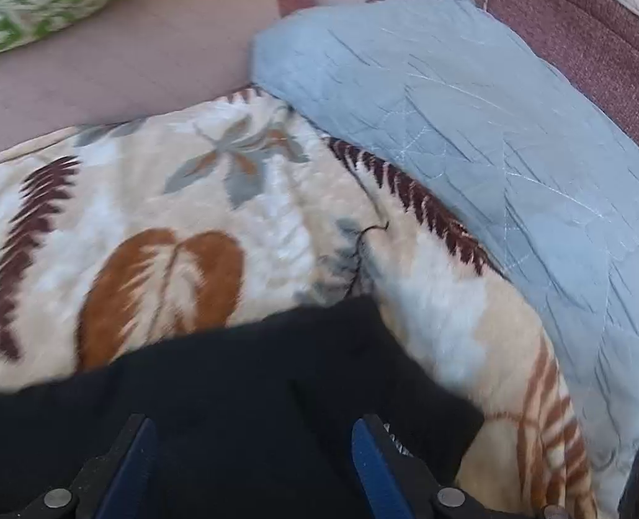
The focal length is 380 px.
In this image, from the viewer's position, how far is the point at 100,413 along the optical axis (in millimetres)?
164

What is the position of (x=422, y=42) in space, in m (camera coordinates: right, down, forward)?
(0.126, -0.250, 0.376)

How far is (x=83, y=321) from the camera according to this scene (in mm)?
210

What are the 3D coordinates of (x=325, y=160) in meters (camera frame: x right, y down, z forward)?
(0.007, -0.092, 0.349)

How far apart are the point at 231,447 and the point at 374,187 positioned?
239 millimetres

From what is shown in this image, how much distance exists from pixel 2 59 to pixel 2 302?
270 millimetres

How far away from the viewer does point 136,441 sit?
0.266ft

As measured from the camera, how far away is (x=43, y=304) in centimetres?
20.8

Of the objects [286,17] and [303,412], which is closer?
[303,412]

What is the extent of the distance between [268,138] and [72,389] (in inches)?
11.76

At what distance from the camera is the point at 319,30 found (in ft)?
1.255

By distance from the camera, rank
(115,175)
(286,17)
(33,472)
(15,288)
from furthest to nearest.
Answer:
1. (286,17)
2. (115,175)
3. (15,288)
4. (33,472)

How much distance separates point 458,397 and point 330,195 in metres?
0.190

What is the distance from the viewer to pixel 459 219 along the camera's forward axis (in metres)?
0.292

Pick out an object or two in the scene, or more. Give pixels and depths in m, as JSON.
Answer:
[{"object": "pink quilted mattress", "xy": [144, 64], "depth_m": 0.372}, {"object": "pants", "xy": [195, 430], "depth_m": 0.168}, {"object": "pale blue quilt", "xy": [492, 201], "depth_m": 0.276}]

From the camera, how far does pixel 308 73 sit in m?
0.386

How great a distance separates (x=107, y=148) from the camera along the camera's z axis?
0.338 meters

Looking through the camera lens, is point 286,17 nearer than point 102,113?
No
